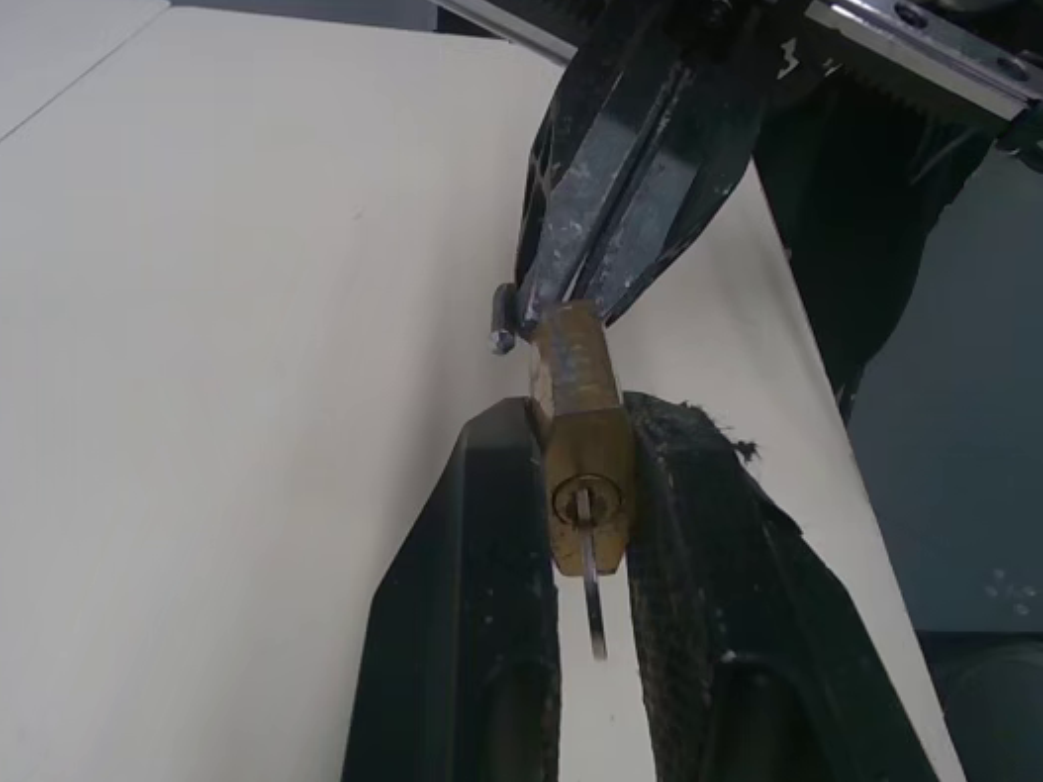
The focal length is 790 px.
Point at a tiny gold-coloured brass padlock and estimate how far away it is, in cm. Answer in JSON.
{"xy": [580, 436], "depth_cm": 8.6}
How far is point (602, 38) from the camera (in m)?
0.131
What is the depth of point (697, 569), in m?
0.066
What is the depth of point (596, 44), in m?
0.131
